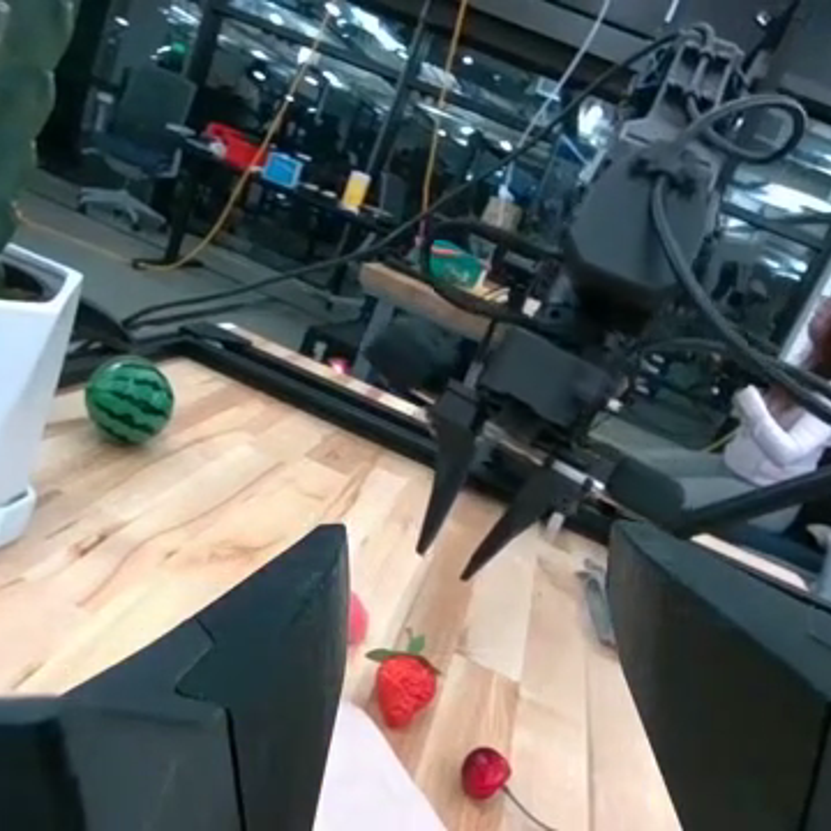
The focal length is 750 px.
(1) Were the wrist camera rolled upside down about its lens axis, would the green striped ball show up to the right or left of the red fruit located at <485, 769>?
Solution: right
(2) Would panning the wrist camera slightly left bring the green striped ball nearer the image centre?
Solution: yes
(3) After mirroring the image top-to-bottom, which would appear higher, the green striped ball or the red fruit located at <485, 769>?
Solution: the red fruit
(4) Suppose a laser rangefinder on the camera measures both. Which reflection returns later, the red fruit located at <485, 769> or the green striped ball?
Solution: the green striped ball
